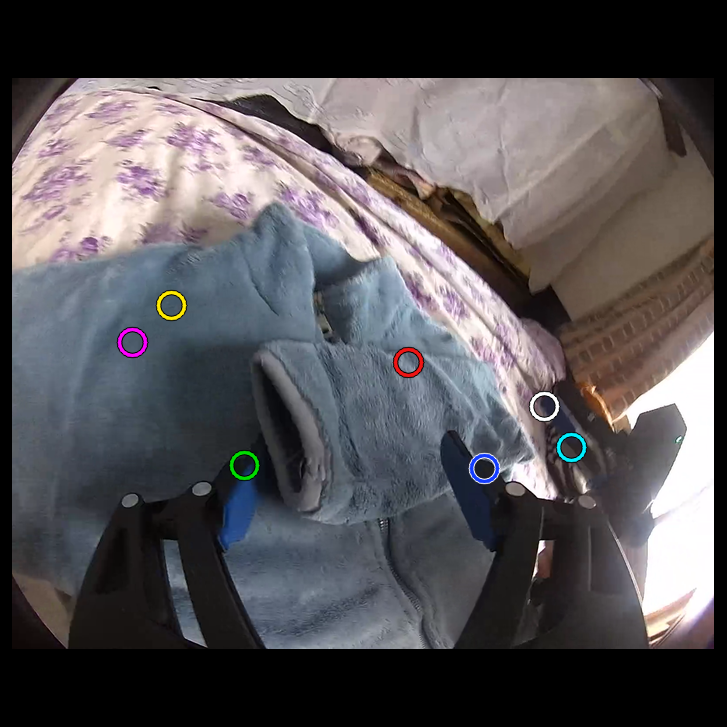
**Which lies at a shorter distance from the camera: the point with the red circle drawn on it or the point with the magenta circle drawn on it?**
The point with the magenta circle drawn on it.

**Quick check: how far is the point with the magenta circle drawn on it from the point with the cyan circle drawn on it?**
359 mm.

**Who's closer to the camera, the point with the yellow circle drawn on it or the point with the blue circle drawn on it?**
The point with the blue circle drawn on it.

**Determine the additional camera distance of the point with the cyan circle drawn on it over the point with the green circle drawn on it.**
124 mm.

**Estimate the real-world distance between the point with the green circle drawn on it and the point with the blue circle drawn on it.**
85 mm.

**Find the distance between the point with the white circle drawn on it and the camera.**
228 mm.

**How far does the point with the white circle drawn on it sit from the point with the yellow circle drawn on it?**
316 mm.

